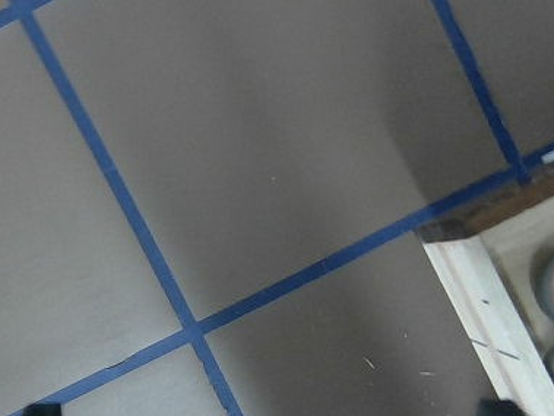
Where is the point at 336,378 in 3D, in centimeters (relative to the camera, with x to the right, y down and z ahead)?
(3.8, 11.0, 43.9)

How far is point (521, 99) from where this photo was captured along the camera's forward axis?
437 millimetres

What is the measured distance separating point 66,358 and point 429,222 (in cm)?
24.5

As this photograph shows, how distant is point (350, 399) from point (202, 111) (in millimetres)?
206

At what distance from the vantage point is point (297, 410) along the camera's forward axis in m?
0.438

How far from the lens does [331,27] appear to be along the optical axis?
1.397 ft

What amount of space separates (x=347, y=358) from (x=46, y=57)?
0.267 metres

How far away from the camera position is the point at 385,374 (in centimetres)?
44.1

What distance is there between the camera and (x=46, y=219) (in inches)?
16.53

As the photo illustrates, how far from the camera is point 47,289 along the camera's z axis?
1.386ft

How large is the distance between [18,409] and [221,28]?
274mm

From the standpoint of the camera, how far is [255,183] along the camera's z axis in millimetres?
428

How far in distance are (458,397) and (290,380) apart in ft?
0.357

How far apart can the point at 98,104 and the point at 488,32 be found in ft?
0.795

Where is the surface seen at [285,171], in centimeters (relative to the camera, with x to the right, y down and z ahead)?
(0.5, -2.3, 42.9)

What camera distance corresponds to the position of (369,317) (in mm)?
438

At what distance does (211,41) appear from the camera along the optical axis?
0.421 meters

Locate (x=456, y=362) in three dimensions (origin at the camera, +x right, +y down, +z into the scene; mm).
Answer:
(115, 99, 444)
